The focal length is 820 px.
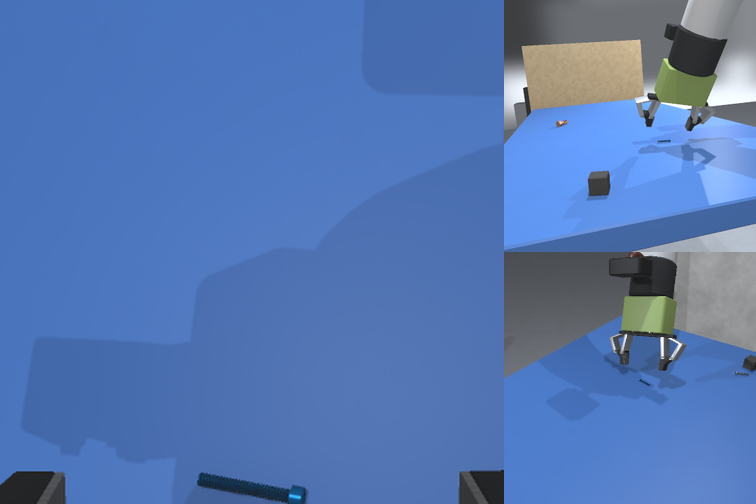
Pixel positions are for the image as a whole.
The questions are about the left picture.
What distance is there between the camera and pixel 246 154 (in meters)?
0.193

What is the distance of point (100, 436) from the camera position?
18.1 cm

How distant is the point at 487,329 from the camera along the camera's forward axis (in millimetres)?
168

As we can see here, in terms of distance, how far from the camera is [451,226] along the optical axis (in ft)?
0.578

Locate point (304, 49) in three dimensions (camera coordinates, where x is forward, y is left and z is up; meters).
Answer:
(0.197, -0.013, 0.049)

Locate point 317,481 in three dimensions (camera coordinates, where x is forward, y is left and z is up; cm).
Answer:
(16.7, -1.4, -4.7)

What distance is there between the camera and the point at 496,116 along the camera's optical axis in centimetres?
18.1

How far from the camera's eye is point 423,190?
180mm

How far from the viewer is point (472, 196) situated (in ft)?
0.581

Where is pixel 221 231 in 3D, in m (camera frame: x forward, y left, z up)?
(0.188, 0.007, 0.005)

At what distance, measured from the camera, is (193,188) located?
193mm

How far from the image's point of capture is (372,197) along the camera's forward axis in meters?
0.182
